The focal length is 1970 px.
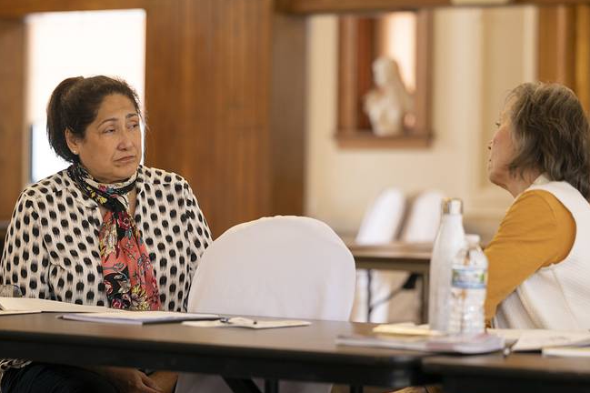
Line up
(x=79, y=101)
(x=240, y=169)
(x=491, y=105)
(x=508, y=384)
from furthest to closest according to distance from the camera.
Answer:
(x=491, y=105) > (x=240, y=169) > (x=79, y=101) > (x=508, y=384)

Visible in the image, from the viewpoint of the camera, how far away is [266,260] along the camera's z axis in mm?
4362

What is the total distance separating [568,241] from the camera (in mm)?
4081

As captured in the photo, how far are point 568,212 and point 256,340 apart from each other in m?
1.10

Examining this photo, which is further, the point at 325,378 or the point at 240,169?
the point at 240,169

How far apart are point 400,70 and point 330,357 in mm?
14889

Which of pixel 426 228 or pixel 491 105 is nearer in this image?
pixel 426 228

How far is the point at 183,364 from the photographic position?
3.20 m

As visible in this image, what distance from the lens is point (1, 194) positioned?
14.1 m

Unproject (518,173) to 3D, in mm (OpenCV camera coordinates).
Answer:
(506, -52, 4453)

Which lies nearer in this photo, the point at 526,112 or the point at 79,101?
the point at 526,112

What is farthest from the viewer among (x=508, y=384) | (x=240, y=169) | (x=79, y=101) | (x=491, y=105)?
(x=491, y=105)

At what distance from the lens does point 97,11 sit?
13111mm

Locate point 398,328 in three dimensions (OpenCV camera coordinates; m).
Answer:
(0.18, 0.23, 3.46)

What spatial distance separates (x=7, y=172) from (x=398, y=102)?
14.8ft

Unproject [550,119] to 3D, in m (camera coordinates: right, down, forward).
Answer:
(0.57, -0.17, 4.37)

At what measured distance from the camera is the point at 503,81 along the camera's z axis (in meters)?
16.9

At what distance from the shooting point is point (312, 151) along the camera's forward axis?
18450 mm

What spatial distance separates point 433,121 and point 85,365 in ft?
46.4

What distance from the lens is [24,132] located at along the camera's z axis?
46.9 feet

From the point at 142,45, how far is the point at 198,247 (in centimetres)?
1339

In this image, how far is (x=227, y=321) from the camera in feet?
12.2

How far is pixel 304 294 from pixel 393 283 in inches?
362
